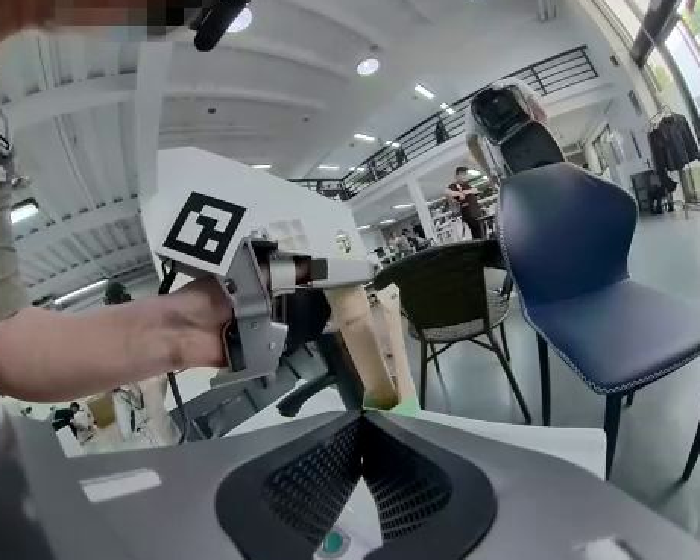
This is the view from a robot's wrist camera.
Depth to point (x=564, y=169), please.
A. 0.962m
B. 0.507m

B. 0.507m

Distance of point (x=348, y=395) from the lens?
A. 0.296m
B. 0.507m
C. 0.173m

A. 0.296m

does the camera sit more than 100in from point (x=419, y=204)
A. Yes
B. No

A. Yes

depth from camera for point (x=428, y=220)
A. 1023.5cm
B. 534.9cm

B. 534.9cm

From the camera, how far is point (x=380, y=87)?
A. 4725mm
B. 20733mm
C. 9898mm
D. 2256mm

A. 4725mm

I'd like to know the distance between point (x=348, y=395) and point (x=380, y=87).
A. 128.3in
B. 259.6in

B. 259.6in

